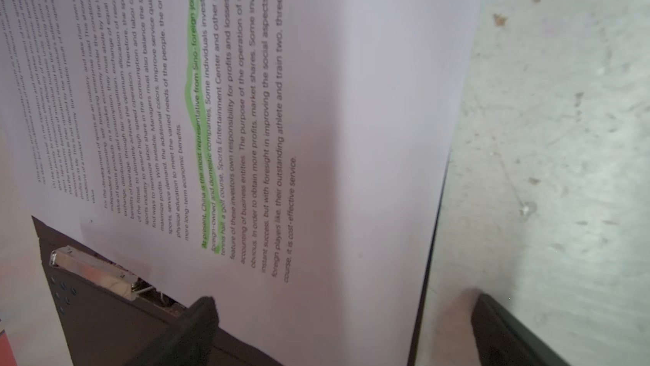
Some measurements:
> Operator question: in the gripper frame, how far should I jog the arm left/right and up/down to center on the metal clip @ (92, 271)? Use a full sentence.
It's 0.172 meters left and 0.056 meters down in the gripper's frame.
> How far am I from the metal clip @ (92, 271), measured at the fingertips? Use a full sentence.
From the end effector fingertips to the metal clip @ (92, 271) it is 0.195 meters.
